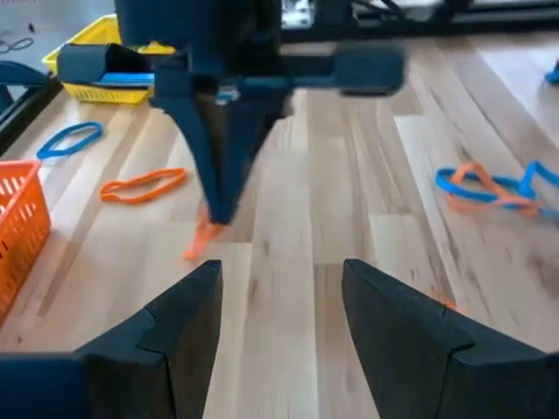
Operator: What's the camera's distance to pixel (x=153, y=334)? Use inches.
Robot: I'd estimate 2.4 inches.
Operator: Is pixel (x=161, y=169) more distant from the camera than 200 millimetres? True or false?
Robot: True
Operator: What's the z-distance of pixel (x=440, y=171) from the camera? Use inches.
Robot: It's 12.7 inches away.
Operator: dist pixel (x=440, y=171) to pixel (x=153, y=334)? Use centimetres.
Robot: It comes to 30.9 centimetres.
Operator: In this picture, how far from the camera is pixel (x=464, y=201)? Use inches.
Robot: Approximately 12.0 inches.
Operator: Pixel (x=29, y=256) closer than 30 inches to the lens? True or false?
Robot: True
